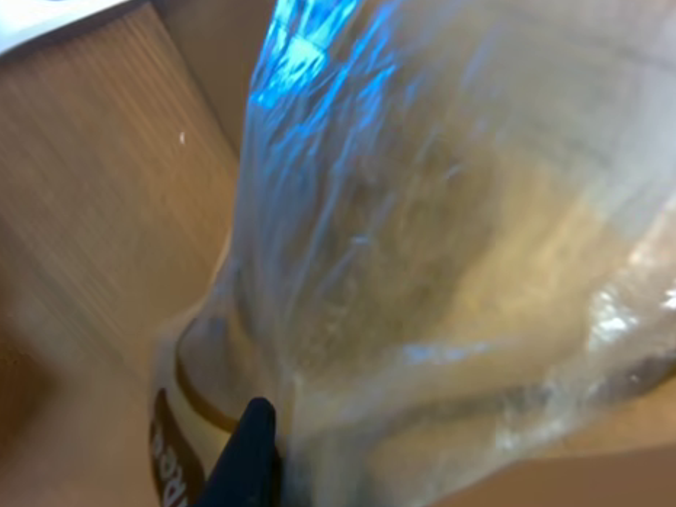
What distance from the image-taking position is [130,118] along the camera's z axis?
0.278m

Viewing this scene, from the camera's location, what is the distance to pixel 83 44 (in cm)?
25.9

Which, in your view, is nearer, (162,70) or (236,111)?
(162,70)

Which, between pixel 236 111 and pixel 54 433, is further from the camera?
pixel 236 111

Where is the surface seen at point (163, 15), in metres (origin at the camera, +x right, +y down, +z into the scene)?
(-0.117, -0.160, 0.307)

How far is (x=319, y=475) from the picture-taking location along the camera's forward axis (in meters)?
0.065

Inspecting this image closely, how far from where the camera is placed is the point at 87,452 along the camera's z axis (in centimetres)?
23.6

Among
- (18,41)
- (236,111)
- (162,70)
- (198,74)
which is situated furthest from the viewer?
(236,111)

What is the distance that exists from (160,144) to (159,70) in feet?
0.164

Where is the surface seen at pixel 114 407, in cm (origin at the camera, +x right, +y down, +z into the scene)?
(-12.3, 8.5, 25.0)

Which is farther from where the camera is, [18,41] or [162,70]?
[162,70]

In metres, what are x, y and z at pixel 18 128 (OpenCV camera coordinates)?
(-0.162, -0.063, 0.226)

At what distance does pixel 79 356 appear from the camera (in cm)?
23.8

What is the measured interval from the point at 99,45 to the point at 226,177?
0.113 meters

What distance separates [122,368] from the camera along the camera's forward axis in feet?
0.841

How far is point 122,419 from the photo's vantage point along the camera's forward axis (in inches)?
9.96

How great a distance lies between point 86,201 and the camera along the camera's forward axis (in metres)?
0.250

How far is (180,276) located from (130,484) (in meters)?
0.122

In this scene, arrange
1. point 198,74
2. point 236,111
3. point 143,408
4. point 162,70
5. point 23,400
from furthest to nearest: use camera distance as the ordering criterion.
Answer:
1. point 236,111
2. point 198,74
3. point 162,70
4. point 143,408
5. point 23,400

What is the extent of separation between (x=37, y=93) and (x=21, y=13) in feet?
0.223

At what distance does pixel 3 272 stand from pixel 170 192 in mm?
109

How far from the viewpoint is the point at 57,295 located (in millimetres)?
233

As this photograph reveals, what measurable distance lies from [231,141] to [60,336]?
7.06 inches
